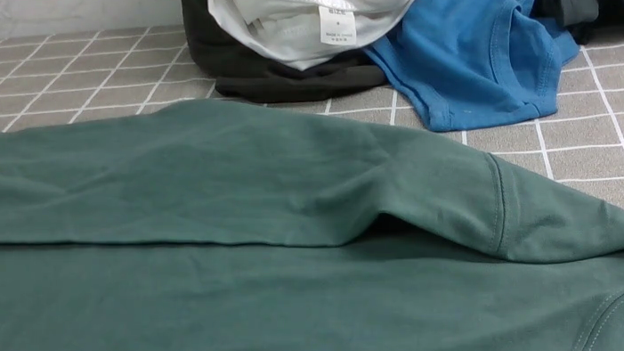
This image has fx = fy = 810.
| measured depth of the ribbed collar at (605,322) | 340 millimetres |
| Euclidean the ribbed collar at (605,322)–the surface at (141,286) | 232 millimetres |
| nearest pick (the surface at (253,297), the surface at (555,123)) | The surface at (253,297) |
